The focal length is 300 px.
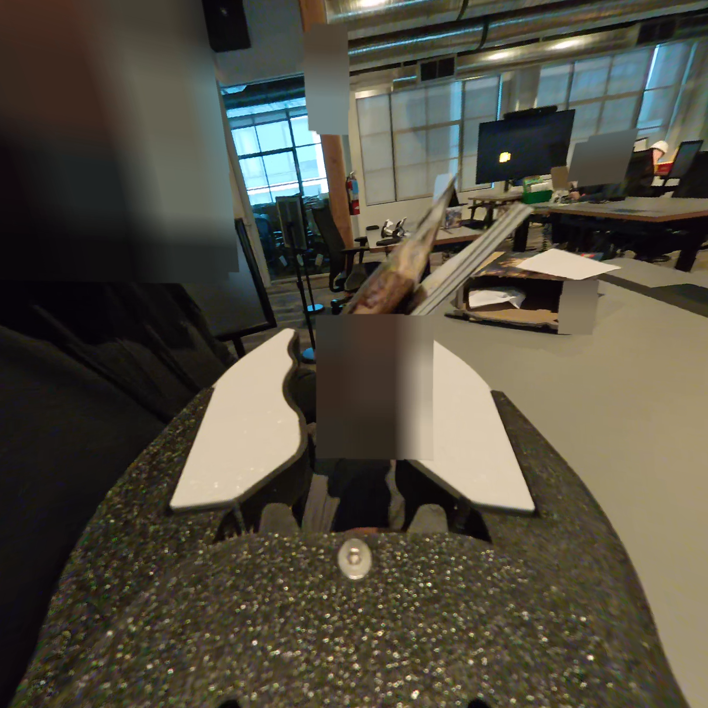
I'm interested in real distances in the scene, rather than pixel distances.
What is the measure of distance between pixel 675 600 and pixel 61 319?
501 mm

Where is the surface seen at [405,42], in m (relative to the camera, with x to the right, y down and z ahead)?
(0.709, -4.320, 4.126)

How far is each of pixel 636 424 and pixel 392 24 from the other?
17.407 feet

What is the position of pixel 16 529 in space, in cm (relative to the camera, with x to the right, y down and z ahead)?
(-19.0, 9.9, 16.7)

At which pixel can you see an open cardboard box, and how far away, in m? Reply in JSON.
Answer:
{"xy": [509, 298], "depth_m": 0.684}

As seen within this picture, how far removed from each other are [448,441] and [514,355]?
0.525 m

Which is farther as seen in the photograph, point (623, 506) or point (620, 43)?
point (620, 43)

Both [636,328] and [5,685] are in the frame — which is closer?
[5,685]

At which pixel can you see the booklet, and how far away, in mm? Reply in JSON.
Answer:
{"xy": [475, 253], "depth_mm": 168}

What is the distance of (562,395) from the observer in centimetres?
42.4

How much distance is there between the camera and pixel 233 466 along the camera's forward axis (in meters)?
0.068

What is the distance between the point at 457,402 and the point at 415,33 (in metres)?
5.978

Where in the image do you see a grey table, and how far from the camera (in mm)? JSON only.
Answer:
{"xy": [574, 402], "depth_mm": 407}

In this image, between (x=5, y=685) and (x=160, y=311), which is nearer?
(x=5, y=685)

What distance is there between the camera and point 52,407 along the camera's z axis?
201mm

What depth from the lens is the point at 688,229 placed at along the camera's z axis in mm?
2141

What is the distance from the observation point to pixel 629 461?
31.8 centimetres

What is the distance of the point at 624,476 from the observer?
1.003ft

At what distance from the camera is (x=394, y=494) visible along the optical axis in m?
0.323

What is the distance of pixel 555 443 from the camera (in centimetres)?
35.3
